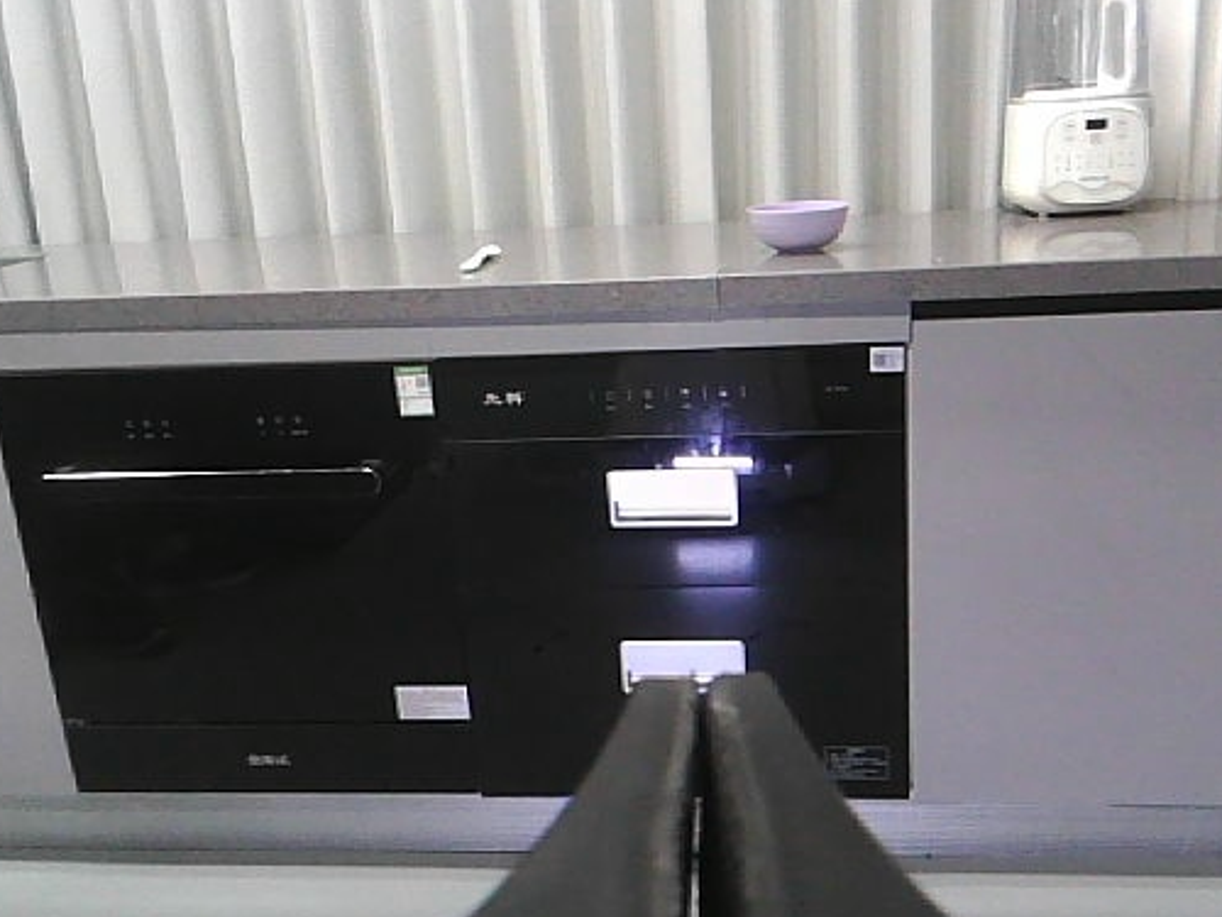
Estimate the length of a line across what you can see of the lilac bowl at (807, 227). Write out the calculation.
Real size ≈ 11.9 cm
Endpoints: (751, 227), (844, 227)
Apparent size = 844 − 751 = 93 px
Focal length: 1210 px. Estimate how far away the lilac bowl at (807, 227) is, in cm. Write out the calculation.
Depth = focal length × real size ÷ apparent size = 1210 × 11.9 ÷ 93 = 154.8 cm
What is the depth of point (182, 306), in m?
1.506
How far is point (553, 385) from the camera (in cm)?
149.6
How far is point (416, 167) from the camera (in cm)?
208.6
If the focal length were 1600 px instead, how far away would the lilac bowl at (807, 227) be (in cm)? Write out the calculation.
Depth = focal length × real size ÷ apparent size = 1600 × 11.9 ÷ 93 = 204.7 cm
